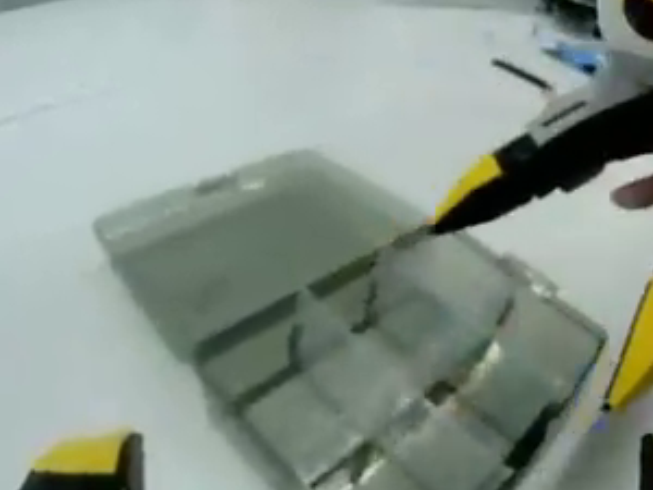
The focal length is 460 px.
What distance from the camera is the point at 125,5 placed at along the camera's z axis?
75.5 cm

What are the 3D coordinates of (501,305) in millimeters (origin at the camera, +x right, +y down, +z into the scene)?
(97, 34, 243)

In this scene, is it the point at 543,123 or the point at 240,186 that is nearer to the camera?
the point at 543,123

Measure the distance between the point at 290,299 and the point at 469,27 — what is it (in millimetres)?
979

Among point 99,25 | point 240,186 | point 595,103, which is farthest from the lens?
point 99,25

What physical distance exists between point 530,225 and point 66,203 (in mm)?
358

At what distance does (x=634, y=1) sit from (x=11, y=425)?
326 mm

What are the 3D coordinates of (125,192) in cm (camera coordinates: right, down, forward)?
(-14.8, -3.7, 31.4)

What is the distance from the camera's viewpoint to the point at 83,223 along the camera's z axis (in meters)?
0.284

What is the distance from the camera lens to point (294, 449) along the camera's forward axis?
0.191 meters

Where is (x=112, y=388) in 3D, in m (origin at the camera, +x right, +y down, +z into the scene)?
(-0.105, 0.068, 0.200)

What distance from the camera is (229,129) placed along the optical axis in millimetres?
401

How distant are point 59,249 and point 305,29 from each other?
1.872ft

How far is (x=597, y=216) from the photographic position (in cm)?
37.9

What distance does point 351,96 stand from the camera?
49.4 centimetres

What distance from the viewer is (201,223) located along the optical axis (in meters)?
0.278

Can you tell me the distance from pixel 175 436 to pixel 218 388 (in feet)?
0.157

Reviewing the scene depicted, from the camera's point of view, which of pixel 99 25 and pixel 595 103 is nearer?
pixel 595 103

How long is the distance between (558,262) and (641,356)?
0.699 feet

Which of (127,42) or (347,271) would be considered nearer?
(347,271)

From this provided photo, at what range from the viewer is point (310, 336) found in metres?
0.204

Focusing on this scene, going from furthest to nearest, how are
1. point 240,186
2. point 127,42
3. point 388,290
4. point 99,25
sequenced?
point 99,25 → point 127,42 → point 240,186 → point 388,290

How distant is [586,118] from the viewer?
0.612ft
